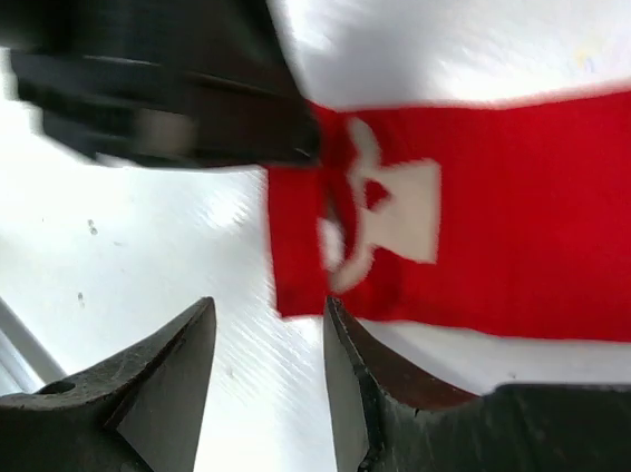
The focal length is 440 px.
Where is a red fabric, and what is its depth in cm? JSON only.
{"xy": [533, 264], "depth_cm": 14.4}
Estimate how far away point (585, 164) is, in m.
0.138
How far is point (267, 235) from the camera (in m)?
0.197
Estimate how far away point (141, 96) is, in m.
0.094
